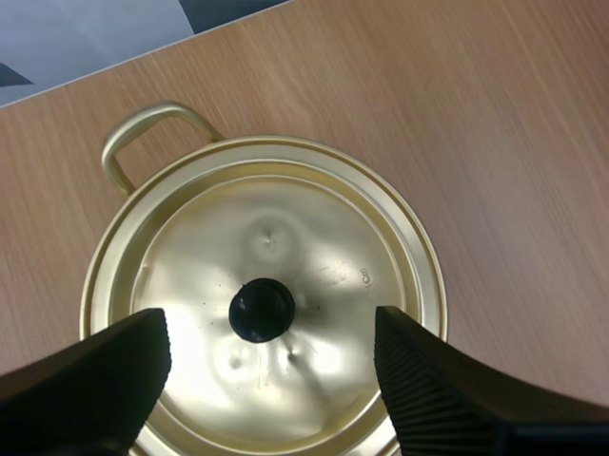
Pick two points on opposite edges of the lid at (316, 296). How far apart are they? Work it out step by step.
Actual span ≈ 17.8 cm
Endpoints: (84, 296), (443, 296)
Apparent span = 443 − 84 = 359 px
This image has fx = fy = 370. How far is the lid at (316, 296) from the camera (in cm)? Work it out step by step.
Depth = focal length × actual span ÷ apparent span = 370 × 17.8 ÷ 359 = 18.3 cm
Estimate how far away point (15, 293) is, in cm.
28.1
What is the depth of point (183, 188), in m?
0.187
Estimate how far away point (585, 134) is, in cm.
29.3
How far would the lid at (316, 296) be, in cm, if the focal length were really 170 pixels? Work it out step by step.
Depth = focal length × actual span ÷ apparent span = 170 × 17.8 ÷ 359 = 8.4 cm
